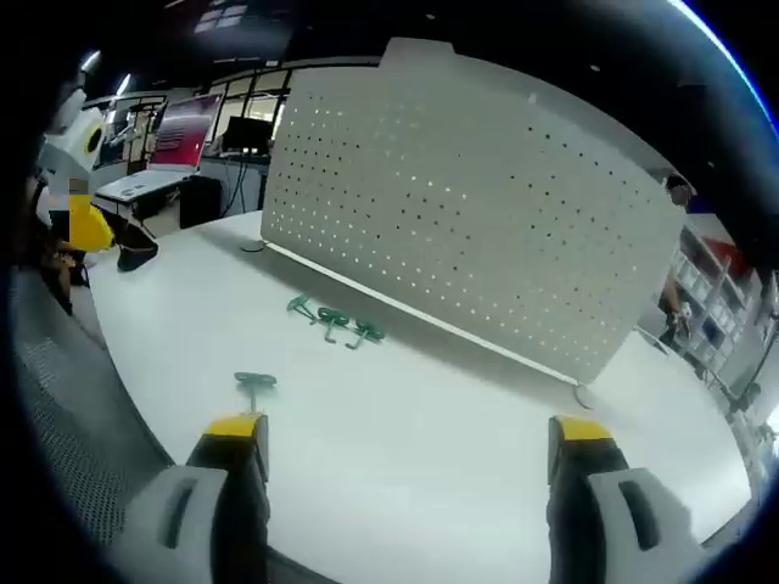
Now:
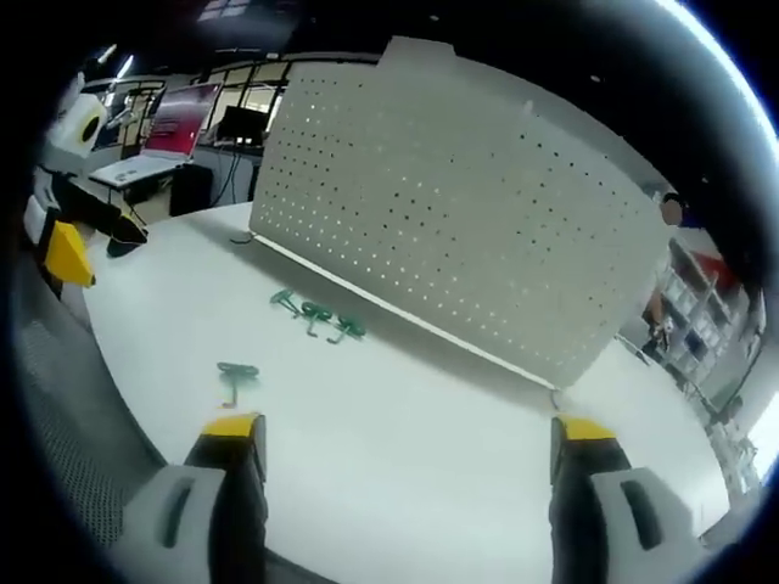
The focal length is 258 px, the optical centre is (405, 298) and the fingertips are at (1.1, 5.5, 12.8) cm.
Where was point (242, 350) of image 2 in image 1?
[259, 360]
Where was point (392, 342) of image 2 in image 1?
[412, 344]
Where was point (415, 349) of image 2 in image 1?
[435, 351]
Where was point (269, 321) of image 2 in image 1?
[285, 329]
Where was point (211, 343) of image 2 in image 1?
[226, 354]
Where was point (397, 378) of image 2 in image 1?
[418, 381]
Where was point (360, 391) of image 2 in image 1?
[382, 395]
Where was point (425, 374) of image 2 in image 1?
[446, 374]
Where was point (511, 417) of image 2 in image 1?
[535, 415]
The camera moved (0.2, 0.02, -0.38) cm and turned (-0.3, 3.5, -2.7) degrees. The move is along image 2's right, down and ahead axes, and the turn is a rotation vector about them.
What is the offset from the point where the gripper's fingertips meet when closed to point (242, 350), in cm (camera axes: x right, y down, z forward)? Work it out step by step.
In image 1: (259, 360)
Lens distortion: too large to triangulate
Depth by eye ≈ 24.1 cm
Right of the camera ≈ -18.1 cm
Down from the camera ≈ 5.7 cm
Offset = (right, down, depth) - fingertips = (-18.1, 5.7, 24.1) - (1.1, 5.5, 12.8) = (-19.2, 0.2, 11.3) cm
Would the fingertips close on that exact spot? no
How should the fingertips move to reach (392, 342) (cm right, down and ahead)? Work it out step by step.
In image 1: (412, 344)
Lens distortion: small
Corrected for the turn = (412, 344) rotated by (0.3, -3.5, 2.7) degrees = (394, 343)
Parallax in x = 394 - 392 = 2 px, too small to triangulate
Depth by eye ≈ 36.1 cm
Right of the camera = (x - centre x) * depth / focal length = (392 - 405) * 36.1 / 258 = -1.8 cm
Down from the camera = (y - centre y) * depth / focal length = (342 - 298) * 36.1 / 258 = 6.2 cm
Offset = (right, down, depth) - fingertips = (-1.8, 6.2, 36.1) - (1.1, 5.5, 12.8) = (-2.9, 0.7, 23.3) cm
Would the fingertips close on that exact spot? no
